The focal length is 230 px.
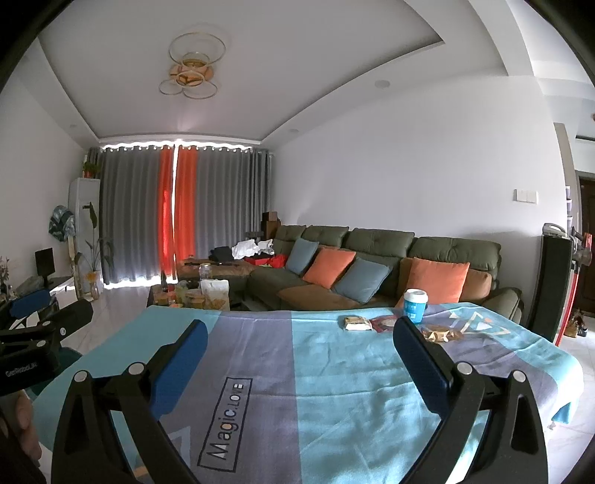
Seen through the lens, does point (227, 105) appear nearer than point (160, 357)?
No

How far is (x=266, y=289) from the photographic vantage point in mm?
2141

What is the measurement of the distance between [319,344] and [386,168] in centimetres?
213.4

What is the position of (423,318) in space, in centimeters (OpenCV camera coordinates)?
(30.9, 14.9, 50.1)

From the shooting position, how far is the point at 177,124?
254.3 centimetres

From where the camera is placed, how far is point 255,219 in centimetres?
410.8

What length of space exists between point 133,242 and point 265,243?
224.8 cm

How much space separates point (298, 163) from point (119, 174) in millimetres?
3006

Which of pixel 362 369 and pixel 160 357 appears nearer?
pixel 160 357

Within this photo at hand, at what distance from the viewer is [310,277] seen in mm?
2116

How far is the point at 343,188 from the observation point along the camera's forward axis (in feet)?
8.587

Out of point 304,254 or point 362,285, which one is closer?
point 362,285

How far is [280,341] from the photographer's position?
41.6cm

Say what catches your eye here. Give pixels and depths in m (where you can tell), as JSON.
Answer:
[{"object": "low table", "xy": [150, 296]}, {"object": "green sofa", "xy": [373, 256], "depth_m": 1.841}, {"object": "crumpled gold wrapper", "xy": [443, 333], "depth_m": 0.384}, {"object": "pale snack packet", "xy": [358, 323], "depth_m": 0.476}, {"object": "dark red wrapper", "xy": [385, 323], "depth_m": 0.482}]

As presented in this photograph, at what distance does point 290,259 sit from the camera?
101.86 inches

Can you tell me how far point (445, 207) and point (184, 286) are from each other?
2142mm

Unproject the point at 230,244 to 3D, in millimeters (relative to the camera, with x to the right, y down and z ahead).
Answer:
(-1244, -245, 3928)

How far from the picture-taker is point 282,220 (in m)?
3.854
